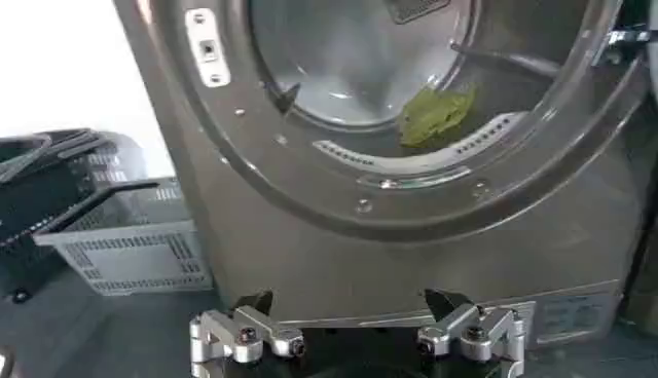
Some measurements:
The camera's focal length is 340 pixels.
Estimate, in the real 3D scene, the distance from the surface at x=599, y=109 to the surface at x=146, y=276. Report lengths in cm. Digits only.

7.8

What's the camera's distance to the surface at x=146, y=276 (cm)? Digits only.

6.9

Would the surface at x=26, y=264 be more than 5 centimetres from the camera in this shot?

Yep

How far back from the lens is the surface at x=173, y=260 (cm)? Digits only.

6.5

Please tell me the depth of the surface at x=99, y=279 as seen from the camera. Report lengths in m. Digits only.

0.071

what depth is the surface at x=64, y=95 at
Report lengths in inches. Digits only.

3.6

